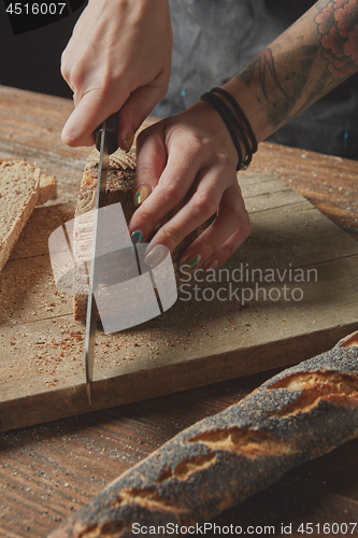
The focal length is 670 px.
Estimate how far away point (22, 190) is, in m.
0.559
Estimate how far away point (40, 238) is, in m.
0.546
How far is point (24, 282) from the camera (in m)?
0.496
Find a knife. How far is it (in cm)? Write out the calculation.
Position in the image: (104, 150)
Edge pixels: (89, 404), (109, 117)
Size in pixels = √((109 − 89)² + (404 − 117)²) = 288 px
Physical size ≈ 19.9 cm
Distance = focal length × physical size / size in pixels = 670 × 19.9 / 288 = 46.3 cm
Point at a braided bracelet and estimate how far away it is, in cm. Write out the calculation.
Position in the image: (233, 124)
Edge pixels: (215, 87), (251, 160)
Size in pixels = √((251 − 215)² + (160 − 87)²) = 81 px
Physical size ≈ 6.3 cm
Distance = focal length × physical size / size in pixels = 670 × 6.3 / 81 = 52.1 cm
